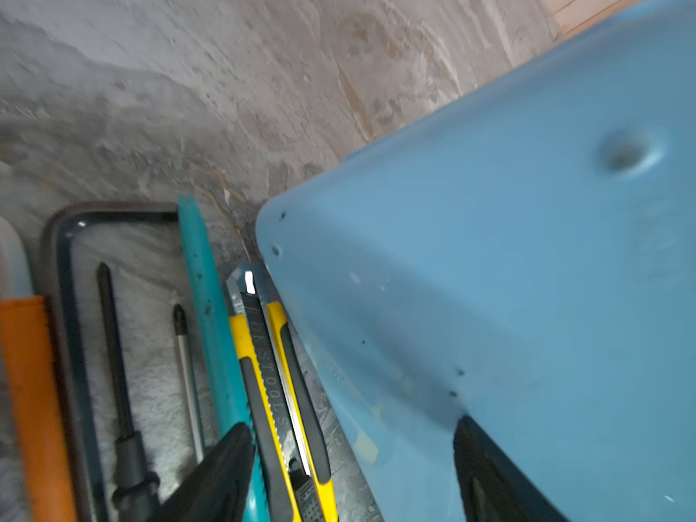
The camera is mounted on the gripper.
<question>how far do the fingers have to go forward to get to the blue handle
No need to be exact.</question>
<answer>1 inch</answer>
<question>Which way, and how far, should the hand shift sideways to be centered on the blue handle? No need to be exact.</question>
<answer>left 2 inches</answer>
